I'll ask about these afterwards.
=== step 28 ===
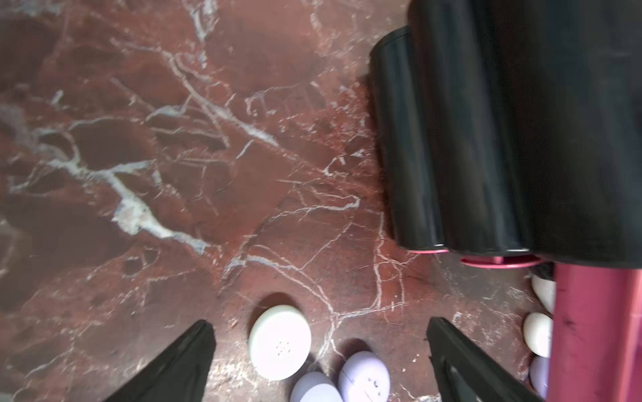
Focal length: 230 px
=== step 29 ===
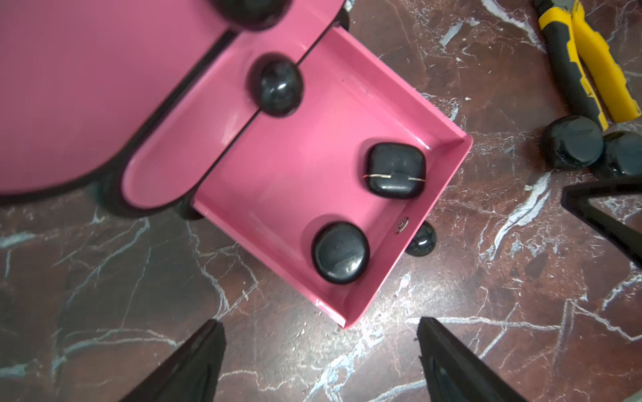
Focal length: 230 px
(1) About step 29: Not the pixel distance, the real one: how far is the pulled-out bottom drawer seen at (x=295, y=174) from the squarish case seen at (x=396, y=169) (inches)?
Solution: 3.4
